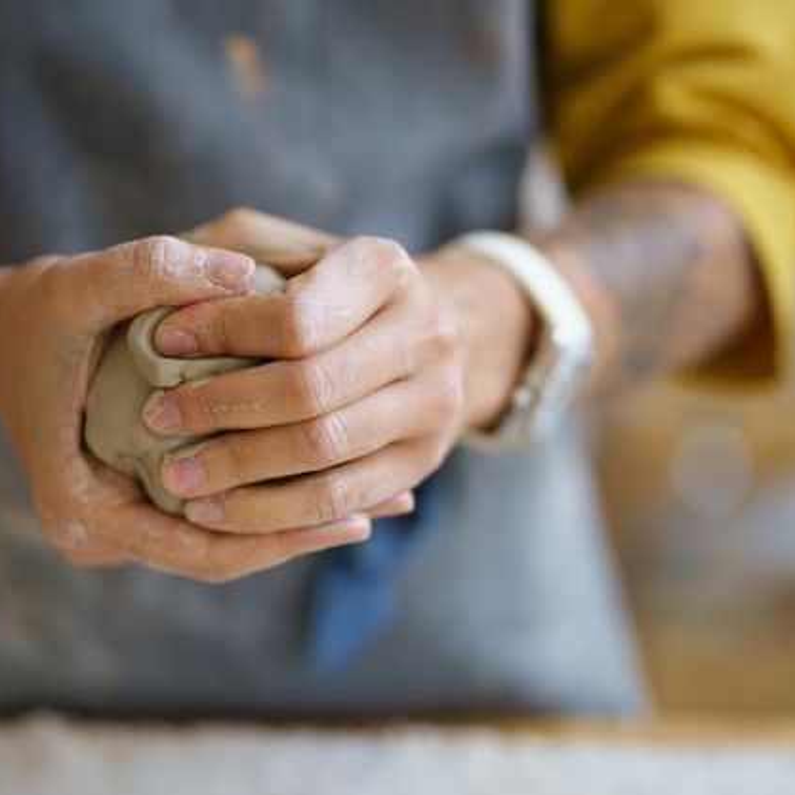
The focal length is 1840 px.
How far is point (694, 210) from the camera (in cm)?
69.3
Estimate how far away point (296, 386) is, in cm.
52.1
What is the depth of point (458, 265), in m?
0.61
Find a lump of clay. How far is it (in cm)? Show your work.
Location: (138, 386)
Endpoints: (109, 466), (260, 265)
Apparent size = √((260 - 109)² + (466 - 265)²) = 251 px
Physical size ≈ 7.3 cm
Depth = focal length × physical size / apparent size = 1840 × 7.3 / 251 = 53.5 cm
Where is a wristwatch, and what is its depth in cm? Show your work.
Location: (548, 351)
Endpoints: (530, 244), (542, 437)
Apparent size = √((542 - 530)² + (437 - 244)²) = 193 px
Physical size ≈ 6.6 cm
Depth = focal length × physical size / apparent size = 1840 × 6.6 / 193 = 62.9 cm
